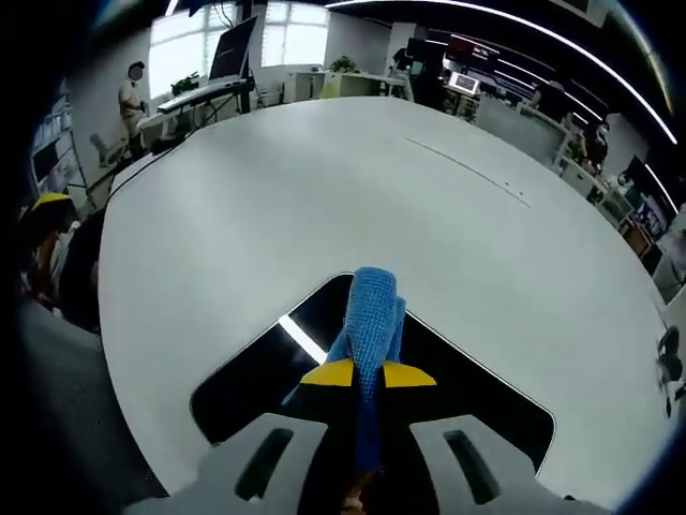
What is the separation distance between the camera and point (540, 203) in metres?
0.344

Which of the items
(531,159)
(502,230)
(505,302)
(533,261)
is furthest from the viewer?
(531,159)

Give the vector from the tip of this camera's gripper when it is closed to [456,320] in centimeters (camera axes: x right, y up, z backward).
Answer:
(6.6, 1.0, -2.9)

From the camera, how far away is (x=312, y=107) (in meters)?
0.566

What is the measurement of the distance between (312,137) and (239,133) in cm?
17.8

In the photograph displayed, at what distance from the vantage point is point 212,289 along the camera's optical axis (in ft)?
0.496

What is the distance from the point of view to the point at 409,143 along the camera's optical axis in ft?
1.337

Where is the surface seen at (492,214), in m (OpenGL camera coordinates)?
(0.191, 0.065, -0.269)

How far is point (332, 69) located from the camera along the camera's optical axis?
3097mm

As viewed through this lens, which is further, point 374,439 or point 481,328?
point 481,328

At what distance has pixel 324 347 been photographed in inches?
5.19

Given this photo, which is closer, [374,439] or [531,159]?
[374,439]

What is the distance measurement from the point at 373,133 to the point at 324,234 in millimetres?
333

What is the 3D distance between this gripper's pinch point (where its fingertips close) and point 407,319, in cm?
3.7

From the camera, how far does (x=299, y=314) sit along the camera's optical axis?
144mm

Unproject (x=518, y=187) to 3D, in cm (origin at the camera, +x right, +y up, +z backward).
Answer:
(34.1, 15.5, -36.6)

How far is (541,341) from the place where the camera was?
145mm

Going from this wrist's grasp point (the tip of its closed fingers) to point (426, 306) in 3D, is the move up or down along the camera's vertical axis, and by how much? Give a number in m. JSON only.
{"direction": "up", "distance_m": 0.021}

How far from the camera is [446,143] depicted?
45.3 cm

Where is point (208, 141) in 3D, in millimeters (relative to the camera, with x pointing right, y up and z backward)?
(-319, 260, -363)

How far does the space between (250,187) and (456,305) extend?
256 millimetres

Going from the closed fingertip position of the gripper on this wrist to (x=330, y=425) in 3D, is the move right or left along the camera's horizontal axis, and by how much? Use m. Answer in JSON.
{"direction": "left", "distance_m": 0.019}

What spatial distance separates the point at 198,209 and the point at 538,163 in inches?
41.87

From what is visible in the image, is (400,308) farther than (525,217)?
No

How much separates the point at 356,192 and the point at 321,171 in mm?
67

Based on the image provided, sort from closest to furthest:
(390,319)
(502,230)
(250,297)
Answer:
1. (390,319)
2. (250,297)
3. (502,230)

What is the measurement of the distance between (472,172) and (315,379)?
16.61 inches
